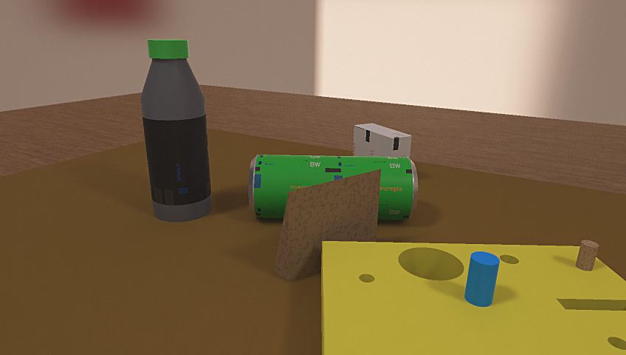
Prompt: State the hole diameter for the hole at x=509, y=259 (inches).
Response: approximately 0.4 inches

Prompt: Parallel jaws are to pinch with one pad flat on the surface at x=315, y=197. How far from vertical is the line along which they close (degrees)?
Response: approximately 90 deg

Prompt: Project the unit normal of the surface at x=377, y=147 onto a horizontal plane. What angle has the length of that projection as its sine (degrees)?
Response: approximately 90 deg

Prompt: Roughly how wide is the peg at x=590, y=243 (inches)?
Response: approximately 0.3 inches

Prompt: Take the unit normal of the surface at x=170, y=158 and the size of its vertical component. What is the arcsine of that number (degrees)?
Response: approximately 0 deg

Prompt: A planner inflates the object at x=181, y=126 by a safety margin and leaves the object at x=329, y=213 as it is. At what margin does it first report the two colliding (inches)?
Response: approximately 4.2 inches

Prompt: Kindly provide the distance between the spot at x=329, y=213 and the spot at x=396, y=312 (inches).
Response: approximately 3.5 inches

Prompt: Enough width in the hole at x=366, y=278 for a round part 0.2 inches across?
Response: yes

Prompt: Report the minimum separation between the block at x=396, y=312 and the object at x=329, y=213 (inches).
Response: approximately 0.2 inches

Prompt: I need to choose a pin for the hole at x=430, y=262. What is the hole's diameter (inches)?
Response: approximately 1.5 inches

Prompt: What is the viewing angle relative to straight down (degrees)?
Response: approximately 71 deg

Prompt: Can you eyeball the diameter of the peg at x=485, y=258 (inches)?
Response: approximately 0.5 inches

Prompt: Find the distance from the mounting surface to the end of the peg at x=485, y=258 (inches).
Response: approximately 0.9 inches

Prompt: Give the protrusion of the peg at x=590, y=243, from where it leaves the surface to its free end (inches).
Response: approximately 0.6 inches

